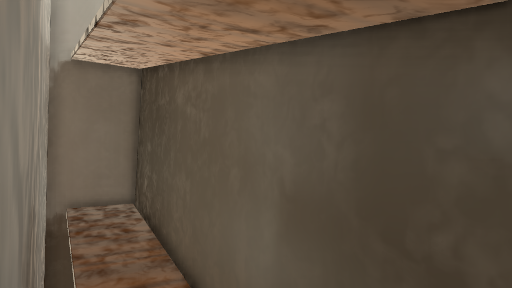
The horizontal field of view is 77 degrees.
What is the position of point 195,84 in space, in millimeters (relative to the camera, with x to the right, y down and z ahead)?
(-122, -120, 650)

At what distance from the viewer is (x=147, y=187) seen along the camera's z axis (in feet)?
3.115

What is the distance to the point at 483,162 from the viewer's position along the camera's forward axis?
21.6 centimetres

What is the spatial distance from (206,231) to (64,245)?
65.4cm

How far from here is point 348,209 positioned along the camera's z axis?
1.024 feet

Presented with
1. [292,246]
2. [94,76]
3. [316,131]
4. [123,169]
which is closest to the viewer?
[316,131]

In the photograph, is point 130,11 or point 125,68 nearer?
point 130,11

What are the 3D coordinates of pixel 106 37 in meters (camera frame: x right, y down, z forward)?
(-0.222, -0.158, 0.481)

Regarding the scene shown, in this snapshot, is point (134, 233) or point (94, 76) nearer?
point (134, 233)

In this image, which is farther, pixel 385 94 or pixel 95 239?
pixel 95 239

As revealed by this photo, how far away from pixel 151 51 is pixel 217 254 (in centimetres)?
37.8

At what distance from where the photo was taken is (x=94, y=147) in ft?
3.255

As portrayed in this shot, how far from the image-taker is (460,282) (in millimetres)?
226

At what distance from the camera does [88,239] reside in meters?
0.775

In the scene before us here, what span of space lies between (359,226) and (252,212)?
18.9cm

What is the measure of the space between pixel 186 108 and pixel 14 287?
2.101ft

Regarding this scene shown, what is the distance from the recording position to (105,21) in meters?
0.370

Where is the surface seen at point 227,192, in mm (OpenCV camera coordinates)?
(-46, 79, 524)

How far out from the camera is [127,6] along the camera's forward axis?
29.7 centimetres

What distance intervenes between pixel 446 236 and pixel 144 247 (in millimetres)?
686

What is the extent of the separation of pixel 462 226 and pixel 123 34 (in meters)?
0.442

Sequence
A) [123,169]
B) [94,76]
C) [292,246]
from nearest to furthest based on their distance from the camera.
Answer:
[292,246] < [94,76] < [123,169]

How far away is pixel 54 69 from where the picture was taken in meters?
0.908
